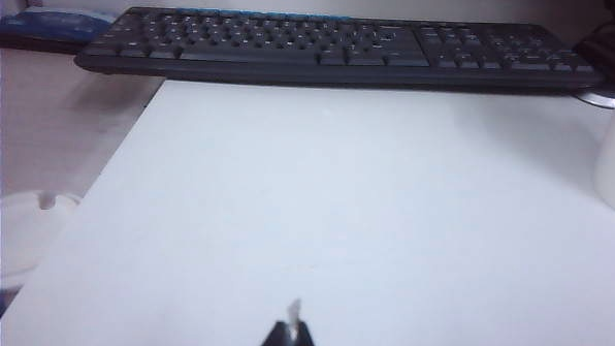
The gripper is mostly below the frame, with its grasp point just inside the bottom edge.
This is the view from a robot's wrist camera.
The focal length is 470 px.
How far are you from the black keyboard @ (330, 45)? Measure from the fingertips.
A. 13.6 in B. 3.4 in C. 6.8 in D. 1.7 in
A. 13.6 in

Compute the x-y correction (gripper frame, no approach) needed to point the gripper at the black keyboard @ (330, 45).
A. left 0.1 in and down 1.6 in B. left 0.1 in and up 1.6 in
A. left 0.1 in and down 1.6 in

